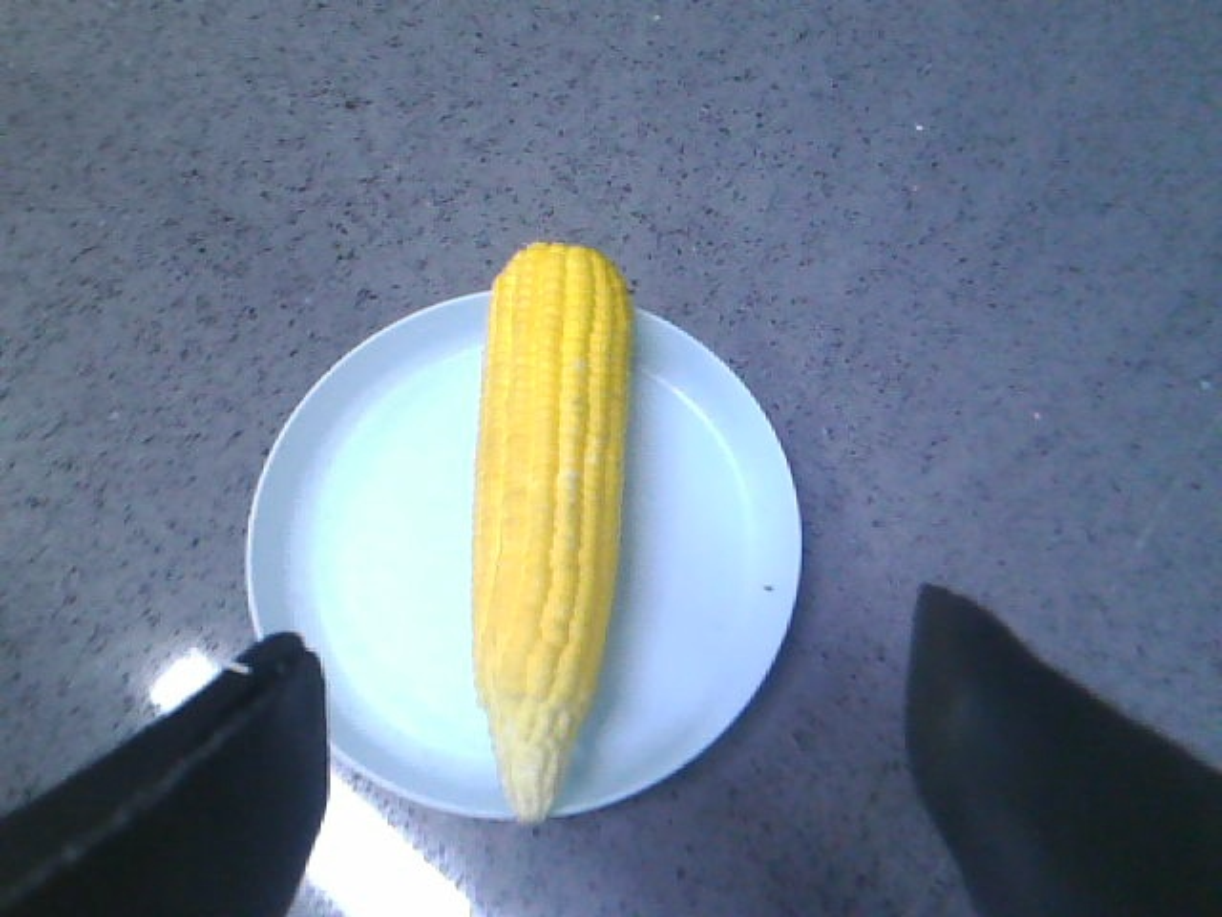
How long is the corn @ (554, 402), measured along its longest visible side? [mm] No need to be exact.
177 mm
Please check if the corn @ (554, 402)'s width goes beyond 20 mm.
yes
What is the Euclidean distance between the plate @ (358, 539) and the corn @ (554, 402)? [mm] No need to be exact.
93 mm
